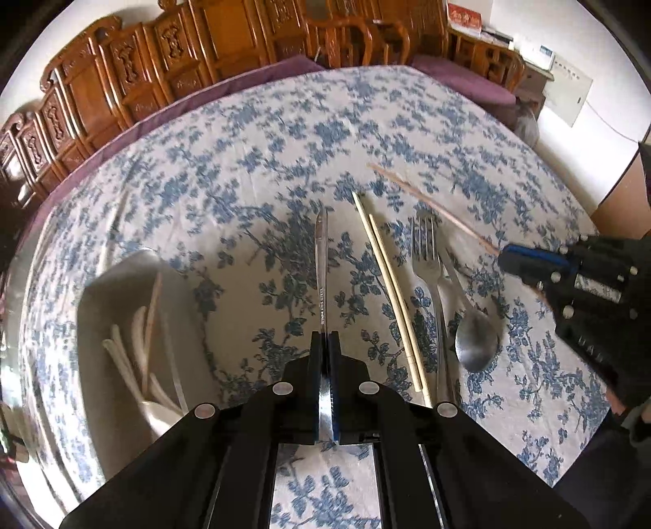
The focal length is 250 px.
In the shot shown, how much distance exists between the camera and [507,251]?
0.462ft

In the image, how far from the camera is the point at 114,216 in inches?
10.59

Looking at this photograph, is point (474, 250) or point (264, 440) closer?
point (264, 440)

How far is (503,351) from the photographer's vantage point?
0.548 ft

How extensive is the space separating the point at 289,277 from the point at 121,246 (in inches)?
9.28

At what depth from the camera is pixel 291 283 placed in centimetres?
20.6

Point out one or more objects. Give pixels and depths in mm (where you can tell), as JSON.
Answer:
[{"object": "worktop", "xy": [244, 163], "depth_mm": 282}, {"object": "knife", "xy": [322, 261]}]

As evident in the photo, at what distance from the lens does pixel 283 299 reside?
7.88 inches

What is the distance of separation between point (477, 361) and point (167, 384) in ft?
0.804

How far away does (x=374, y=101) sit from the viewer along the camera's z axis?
0.346 m

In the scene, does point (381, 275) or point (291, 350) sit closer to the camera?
point (291, 350)

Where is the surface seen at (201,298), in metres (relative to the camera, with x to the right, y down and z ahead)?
(-0.110, 0.020, 0.204)

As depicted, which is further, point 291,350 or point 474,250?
point 474,250

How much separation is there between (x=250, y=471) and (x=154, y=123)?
105.0 cm

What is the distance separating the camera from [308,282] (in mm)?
205

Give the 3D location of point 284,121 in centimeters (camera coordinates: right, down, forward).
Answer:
(-6.1, -23.4, 32.3)

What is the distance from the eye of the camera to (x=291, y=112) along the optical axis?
1.105 ft

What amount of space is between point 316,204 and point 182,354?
181mm
